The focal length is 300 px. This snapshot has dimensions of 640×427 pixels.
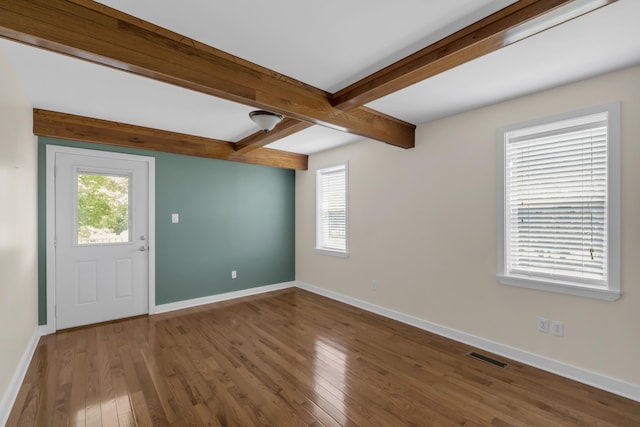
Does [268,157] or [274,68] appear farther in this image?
[268,157]

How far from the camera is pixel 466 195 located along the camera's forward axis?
3.23 m

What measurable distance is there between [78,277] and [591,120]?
5.52 m

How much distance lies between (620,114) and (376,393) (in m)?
2.84

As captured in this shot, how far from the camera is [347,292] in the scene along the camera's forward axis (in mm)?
4672

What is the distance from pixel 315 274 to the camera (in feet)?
17.5

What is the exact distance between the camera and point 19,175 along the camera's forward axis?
252 cm

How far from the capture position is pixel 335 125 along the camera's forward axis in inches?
114

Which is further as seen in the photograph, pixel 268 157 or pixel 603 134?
pixel 268 157

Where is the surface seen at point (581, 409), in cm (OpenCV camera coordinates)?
(184, 138, 212)

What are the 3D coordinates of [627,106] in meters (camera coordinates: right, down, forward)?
(2.33, -0.81, 2.29)

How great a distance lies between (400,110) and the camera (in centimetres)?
322

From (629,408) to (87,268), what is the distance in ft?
17.5

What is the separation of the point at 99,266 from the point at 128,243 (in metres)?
0.41

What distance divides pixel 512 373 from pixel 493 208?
149 cm

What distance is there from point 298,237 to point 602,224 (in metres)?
4.26

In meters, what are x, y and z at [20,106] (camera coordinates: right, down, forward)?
(-2.56, -0.91, 2.57)

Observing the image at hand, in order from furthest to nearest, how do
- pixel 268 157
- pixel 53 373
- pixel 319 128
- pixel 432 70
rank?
pixel 268 157 → pixel 319 128 → pixel 53 373 → pixel 432 70

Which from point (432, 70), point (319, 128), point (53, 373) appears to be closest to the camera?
point (432, 70)

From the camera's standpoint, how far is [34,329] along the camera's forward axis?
3.20 m

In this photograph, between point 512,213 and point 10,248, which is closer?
point 10,248

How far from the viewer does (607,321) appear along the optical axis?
2371 mm

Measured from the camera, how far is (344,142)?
14.9ft
